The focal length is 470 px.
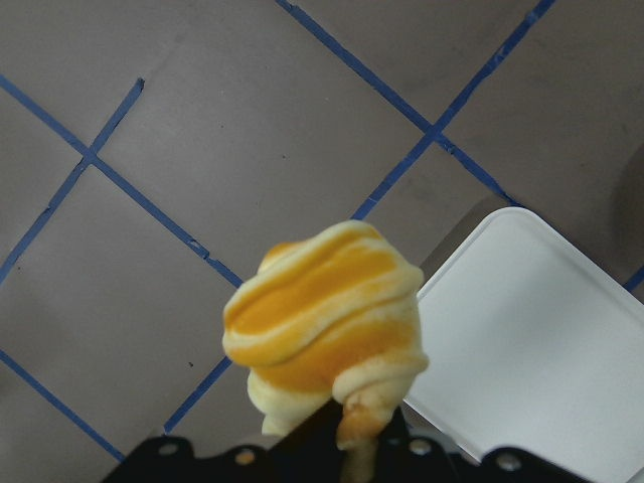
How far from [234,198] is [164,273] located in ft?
0.363

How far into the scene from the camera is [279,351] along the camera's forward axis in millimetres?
136

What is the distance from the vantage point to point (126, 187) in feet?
1.565

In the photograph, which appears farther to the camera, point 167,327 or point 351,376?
point 167,327

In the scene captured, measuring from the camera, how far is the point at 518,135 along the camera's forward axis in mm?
434

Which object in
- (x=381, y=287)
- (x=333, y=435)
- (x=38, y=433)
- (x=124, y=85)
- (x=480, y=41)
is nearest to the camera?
(x=333, y=435)

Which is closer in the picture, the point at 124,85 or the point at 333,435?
the point at 333,435

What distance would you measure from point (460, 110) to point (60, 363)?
1.641 feet

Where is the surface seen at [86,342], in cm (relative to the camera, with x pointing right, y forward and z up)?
(-26.5, 50.8, -11.4)

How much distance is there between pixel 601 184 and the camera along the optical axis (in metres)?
0.433

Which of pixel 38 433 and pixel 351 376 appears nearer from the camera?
pixel 351 376

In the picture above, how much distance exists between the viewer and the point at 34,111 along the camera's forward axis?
47.4cm

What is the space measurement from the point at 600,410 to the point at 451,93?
0.348 m

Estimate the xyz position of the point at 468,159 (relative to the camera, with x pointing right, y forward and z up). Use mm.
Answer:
(133, 441, 75)

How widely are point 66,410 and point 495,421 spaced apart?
46.9 cm

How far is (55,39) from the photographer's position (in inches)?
18.15

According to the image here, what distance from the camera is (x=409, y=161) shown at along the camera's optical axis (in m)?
0.447

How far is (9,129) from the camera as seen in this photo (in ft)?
1.573

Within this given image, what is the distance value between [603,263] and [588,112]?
14.3 centimetres

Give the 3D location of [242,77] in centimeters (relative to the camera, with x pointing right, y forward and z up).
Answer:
(-8.3, 44.9, 15.5)

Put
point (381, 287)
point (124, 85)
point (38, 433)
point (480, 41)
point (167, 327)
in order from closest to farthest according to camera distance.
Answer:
point (381, 287) < point (480, 41) < point (124, 85) < point (167, 327) < point (38, 433)

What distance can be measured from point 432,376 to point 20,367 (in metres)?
0.454

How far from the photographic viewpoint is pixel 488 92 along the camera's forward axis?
0.430 meters
